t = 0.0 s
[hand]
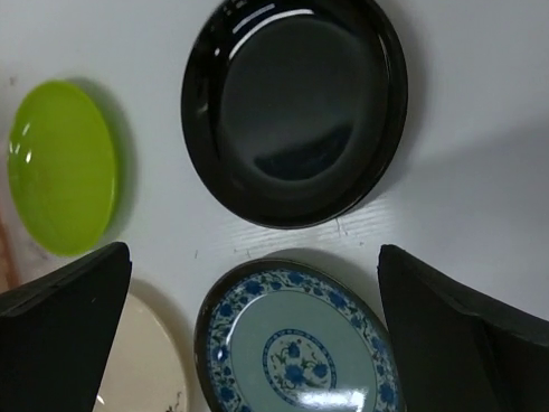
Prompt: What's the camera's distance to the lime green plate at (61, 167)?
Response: 387 mm

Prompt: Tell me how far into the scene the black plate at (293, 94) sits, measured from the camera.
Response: 265 mm

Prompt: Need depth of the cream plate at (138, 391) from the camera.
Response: 370 mm

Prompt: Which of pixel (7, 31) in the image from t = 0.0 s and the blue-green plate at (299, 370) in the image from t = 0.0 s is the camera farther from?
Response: Pixel (7, 31) in the image from t = 0.0 s

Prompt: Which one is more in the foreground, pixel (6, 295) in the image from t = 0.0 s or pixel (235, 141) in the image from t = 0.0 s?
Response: Pixel (6, 295) in the image from t = 0.0 s

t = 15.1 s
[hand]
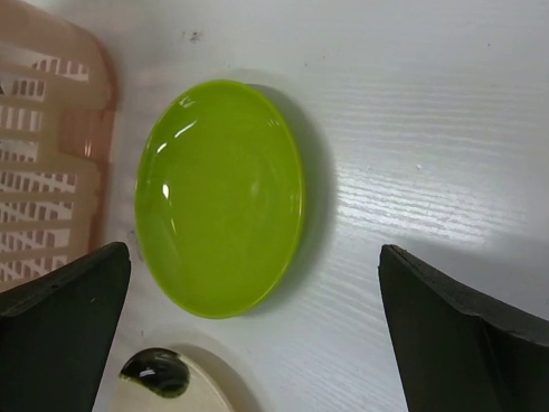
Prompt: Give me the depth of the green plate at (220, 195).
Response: 290 mm

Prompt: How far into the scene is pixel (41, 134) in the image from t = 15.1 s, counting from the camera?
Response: 313 mm

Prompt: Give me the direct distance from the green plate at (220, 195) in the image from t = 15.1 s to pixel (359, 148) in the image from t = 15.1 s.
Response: 101 mm

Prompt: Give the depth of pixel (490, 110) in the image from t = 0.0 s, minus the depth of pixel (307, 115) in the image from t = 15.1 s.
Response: -37 mm

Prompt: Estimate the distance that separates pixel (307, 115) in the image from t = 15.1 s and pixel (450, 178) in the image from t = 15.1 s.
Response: 90 mm

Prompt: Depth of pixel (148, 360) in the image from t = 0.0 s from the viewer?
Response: 357 mm

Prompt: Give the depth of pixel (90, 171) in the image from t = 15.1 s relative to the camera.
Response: 355 mm

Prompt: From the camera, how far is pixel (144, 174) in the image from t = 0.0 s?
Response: 342 mm

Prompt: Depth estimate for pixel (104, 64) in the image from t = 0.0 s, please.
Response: 351 mm

